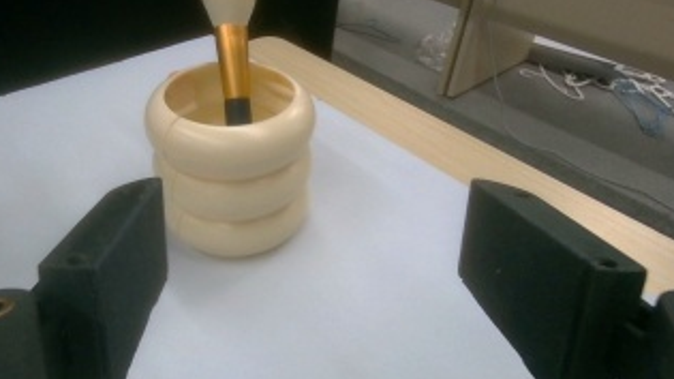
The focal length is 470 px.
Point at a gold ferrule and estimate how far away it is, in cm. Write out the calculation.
Location: (230, 33)
Edges: (231, 24), (234, 96)
Span in the image = sqrt((234 - 231)^2 + (96 - 24)^2) = 72 px
Real span: about 4.7 cm
Depth = focal length * real span / span in the image = 470 * 4.7 / 72 = 30.7 cm
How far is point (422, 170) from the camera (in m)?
0.387
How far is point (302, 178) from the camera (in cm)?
29.4
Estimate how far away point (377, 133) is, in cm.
42.6
